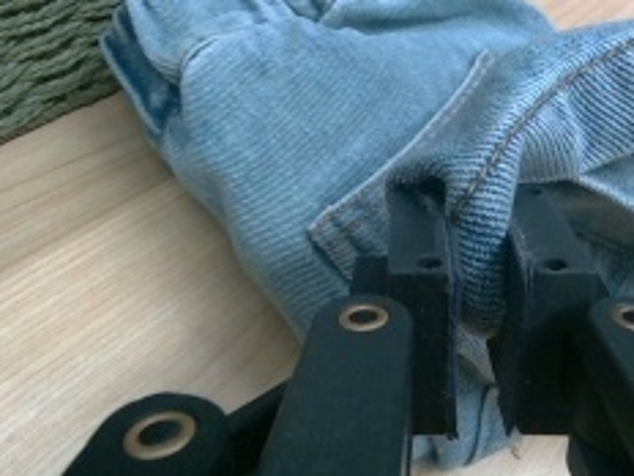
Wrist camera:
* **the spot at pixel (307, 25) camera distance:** 18.5 centimeters.
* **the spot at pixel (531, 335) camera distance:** 7.8 centimeters.
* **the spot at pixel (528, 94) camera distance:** 10.0 centimeters.
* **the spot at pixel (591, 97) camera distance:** 11.4 centimeters.
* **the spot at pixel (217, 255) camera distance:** 20.9 centimeters.
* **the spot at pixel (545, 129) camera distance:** 10.7 centimeters.
